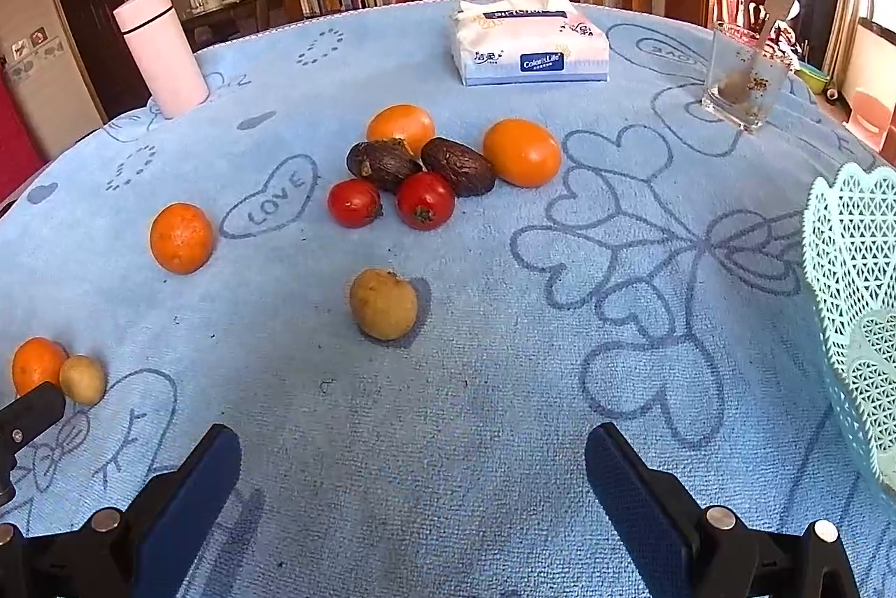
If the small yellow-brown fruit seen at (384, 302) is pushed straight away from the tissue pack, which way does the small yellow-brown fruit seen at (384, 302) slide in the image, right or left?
Left
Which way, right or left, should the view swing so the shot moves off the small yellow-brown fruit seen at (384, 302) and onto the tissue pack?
Right
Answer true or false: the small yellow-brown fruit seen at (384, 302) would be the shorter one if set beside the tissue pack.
True
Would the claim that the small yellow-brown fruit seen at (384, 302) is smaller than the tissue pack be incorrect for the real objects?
No
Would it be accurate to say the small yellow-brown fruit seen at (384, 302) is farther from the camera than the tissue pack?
No
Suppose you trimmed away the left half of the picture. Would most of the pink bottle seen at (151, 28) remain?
No
